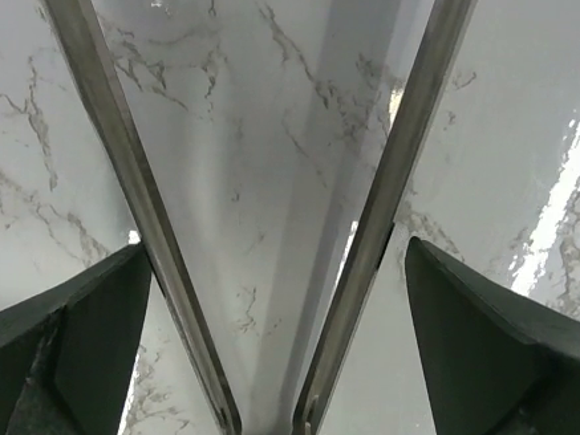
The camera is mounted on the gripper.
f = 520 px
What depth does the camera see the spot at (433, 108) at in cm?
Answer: 14.5 cm
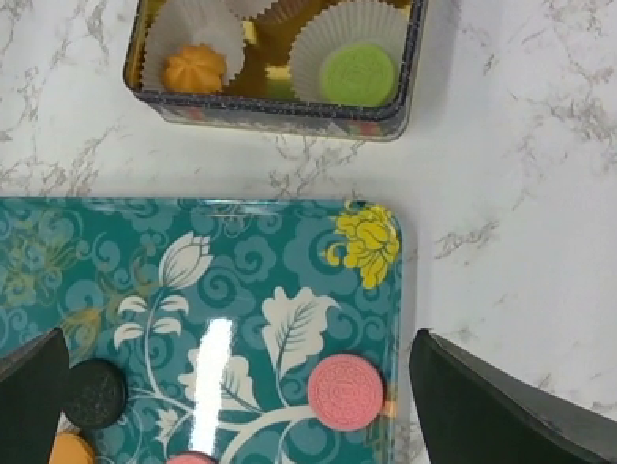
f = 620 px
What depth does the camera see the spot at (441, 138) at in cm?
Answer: 38.4 cm
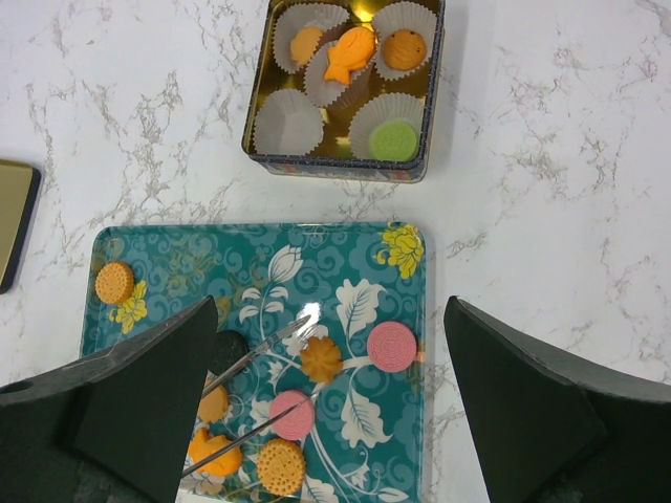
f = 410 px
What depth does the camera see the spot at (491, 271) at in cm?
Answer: 36.0 cm
